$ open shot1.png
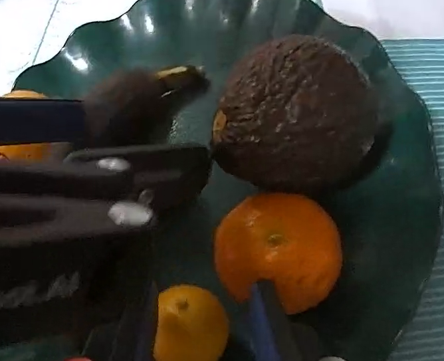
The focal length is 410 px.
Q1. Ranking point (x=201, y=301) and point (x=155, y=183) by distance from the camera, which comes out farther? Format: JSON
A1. {"value": "point (x=201, y=301)"}

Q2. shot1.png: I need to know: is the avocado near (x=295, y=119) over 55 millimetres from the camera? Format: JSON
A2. {"value": true}

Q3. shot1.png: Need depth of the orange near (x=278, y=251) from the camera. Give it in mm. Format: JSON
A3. {"value_mm": 127}

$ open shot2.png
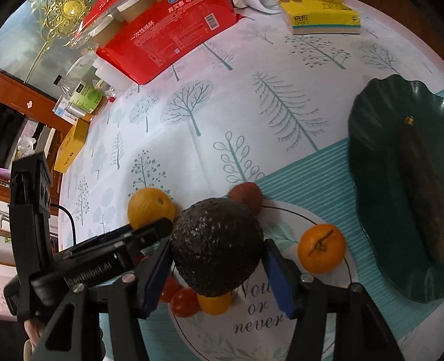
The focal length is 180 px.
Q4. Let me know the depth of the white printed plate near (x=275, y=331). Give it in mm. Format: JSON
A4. {"value_mm": 119}

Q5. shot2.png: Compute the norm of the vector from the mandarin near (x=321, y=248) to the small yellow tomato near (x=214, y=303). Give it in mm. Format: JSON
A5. {"value_mm": 98}

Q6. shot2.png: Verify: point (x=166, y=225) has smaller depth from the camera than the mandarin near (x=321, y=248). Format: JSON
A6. {"value": false}

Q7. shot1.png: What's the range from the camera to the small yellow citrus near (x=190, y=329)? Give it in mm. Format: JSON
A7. {"value_mm": 120}

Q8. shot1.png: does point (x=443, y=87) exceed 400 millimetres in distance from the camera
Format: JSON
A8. {"value": false}

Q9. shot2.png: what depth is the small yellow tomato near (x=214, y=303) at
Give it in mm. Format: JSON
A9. {"value_mm": 128}

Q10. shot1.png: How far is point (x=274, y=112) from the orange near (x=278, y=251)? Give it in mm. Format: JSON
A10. {"value_mm": 44}

